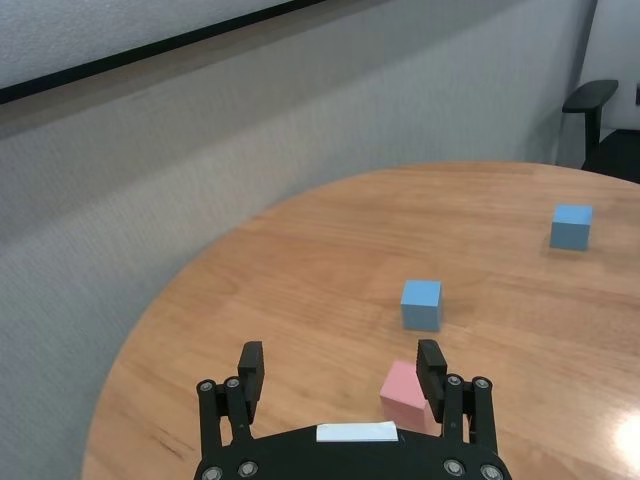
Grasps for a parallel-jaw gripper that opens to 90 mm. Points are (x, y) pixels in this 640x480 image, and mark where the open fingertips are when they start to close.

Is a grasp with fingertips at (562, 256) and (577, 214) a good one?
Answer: Yes

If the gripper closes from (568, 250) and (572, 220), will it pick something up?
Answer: Yes

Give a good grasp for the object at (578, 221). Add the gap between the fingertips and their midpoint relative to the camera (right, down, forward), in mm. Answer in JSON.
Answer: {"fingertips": [[539, 231], [602, 237]], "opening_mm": 51, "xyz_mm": [242, -9, 370]}

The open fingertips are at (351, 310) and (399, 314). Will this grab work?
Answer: No

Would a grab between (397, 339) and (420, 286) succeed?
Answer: Yes

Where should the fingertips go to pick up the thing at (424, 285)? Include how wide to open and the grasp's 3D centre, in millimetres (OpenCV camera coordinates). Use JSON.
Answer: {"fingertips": [[394, 310], [454, 315]], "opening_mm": 51, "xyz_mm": [92, 59, 334]}

